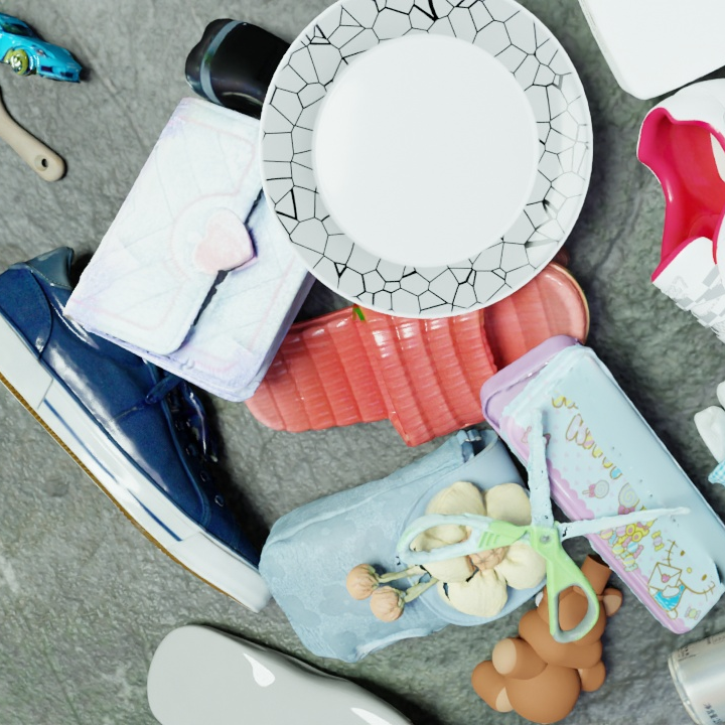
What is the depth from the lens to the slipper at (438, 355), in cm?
59.3
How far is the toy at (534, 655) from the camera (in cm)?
64.3
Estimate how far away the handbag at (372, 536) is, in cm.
61.0
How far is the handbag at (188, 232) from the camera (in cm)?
56.7
